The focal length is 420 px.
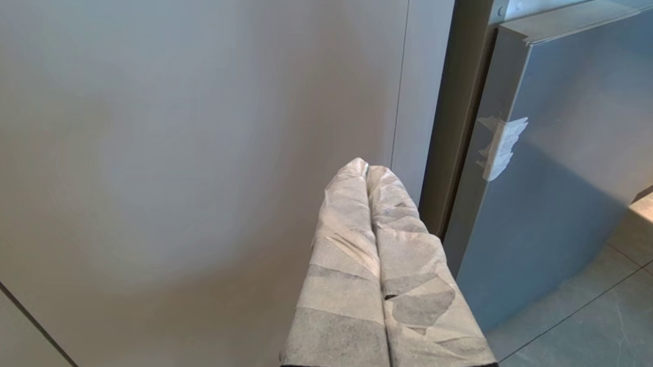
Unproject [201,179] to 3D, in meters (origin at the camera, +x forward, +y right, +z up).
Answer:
(0.444, -0.134, 0.004)

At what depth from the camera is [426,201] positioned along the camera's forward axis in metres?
0.700

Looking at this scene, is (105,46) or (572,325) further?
(572,325)

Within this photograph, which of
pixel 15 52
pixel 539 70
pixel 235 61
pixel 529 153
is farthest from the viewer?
pixel 529 153

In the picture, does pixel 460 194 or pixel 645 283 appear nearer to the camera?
pixel 460 194

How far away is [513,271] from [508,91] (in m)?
0.473

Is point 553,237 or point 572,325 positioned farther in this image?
point 572,325

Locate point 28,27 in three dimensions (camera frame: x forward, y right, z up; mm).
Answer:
(303, -214, 112)

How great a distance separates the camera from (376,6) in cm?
42.8

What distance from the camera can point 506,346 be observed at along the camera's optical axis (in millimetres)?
1014

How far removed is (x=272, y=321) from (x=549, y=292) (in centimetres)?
84.1

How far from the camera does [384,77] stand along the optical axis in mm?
489

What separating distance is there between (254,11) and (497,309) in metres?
0.848

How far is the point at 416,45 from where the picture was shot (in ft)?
1.593

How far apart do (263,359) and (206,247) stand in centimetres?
31.6

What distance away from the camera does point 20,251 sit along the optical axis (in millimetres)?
386

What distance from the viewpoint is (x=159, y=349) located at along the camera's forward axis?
56.4cm

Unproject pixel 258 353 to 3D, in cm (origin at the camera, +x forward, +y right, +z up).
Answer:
(69.4, -11.7, -28.8)

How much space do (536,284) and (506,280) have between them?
18.7cm

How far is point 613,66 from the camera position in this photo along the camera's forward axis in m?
0.565

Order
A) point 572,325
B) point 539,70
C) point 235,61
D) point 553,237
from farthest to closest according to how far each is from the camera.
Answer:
point 572,325 → point 553,237 → point 539,70 → point 235,61

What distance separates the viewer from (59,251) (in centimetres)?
40.7

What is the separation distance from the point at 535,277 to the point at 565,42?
0.623 m
